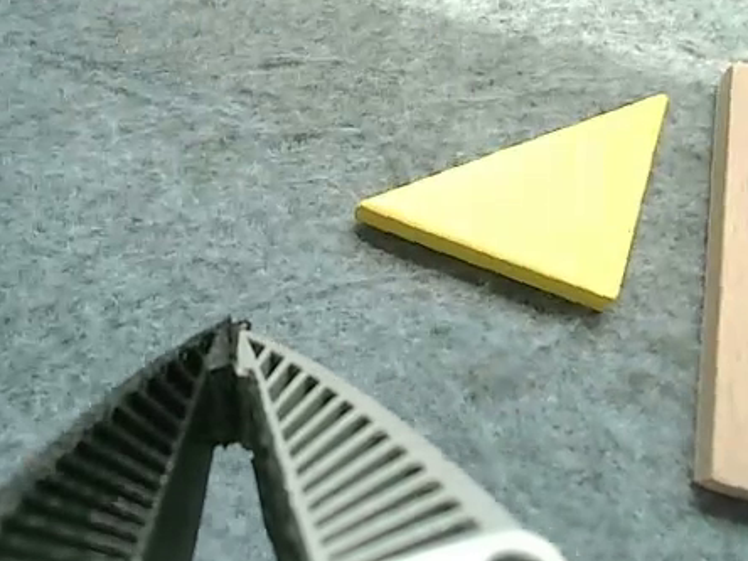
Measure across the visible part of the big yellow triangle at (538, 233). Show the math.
Actual span ≈ 4.1 cm
Endpoints: (508, 149), (560, 295)
Span in pixels = sqrt((560 - 508)^2 + (295 - 149)^2) = 155 px
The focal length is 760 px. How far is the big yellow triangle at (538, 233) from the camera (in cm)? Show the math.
Depth = focal length * actual span / span in pixels = 760 * 4.1 / 155 = 20.1 cm
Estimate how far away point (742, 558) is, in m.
0.169
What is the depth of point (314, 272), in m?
0.200
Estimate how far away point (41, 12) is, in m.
0.239
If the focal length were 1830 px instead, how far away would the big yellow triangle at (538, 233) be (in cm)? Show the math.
Depth = focal length * actual span / span in pixels = 1830 * 4.1 / 155 = 48.4 cm
